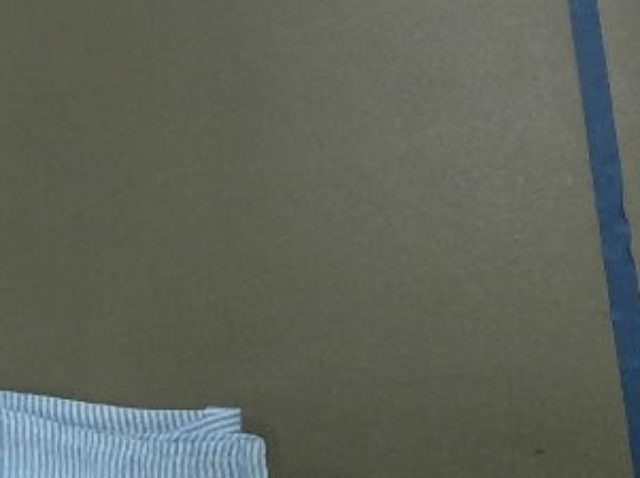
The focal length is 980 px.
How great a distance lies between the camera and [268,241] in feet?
1.136

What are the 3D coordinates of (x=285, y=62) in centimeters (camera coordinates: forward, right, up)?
(37.0, -1.3, 6.4)

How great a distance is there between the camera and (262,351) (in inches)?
13.10

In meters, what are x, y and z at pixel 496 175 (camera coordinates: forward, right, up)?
(0.348, 0.061, 0.022)

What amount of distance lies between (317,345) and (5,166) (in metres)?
0.136

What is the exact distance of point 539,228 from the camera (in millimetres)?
340

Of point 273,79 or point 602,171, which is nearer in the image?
point 602,171

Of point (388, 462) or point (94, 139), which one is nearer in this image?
point (388, 462)

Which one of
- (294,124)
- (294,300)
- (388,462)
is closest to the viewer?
(388,462)

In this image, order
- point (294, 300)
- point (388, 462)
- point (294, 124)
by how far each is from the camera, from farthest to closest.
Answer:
point (294, 124) > point (294, 300) > point (388, 462)

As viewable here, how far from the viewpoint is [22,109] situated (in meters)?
0.373

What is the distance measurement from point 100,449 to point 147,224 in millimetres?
82

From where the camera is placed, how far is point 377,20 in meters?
0.372

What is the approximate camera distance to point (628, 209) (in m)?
0.340

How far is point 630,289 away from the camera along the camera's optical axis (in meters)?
0.330

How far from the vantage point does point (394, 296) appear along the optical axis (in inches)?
13.22

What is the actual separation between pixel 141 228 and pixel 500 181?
0.418 feet

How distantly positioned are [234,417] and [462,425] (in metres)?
0.075

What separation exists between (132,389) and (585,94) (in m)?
0.188

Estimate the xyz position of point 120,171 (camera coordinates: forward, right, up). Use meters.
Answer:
(0.361, -0.073, 0.025)

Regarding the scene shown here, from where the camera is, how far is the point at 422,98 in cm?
36.0

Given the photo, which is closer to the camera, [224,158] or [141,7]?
[224,158]

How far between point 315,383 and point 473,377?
0.171 ft
